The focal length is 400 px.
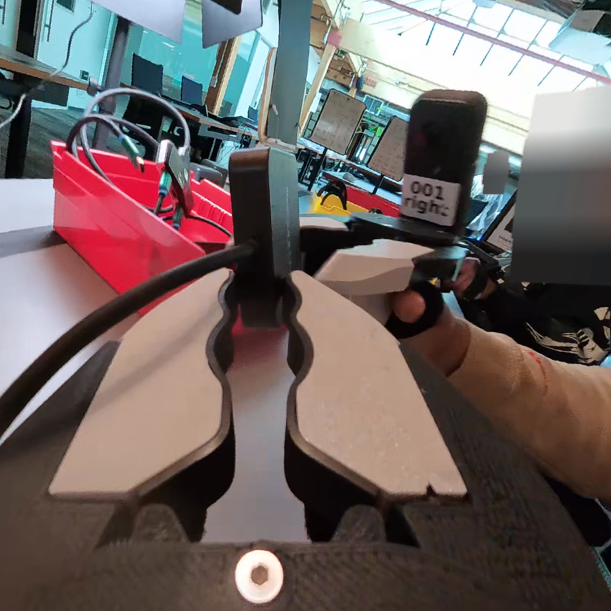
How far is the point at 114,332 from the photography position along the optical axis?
1.117 feet

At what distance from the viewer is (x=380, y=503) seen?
65 mm

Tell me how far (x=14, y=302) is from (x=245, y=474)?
0.245 meters

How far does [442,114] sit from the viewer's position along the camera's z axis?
24.8 centimetres

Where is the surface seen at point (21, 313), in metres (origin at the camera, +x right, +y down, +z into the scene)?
(-0.239, 0.007, 0.308)

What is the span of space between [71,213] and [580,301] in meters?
1.056

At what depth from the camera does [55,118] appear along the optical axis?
4.441 meters

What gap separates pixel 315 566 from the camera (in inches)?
2.03

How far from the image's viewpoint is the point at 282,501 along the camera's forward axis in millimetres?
266

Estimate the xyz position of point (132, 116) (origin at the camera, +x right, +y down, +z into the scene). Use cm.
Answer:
(-156.4, -167.9, 338.3)

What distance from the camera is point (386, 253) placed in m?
0.200

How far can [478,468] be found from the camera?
0.234 ft

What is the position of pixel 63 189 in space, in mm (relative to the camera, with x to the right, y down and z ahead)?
(-279, -132, 425)

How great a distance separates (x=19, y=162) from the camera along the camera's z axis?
204.6 centimetres
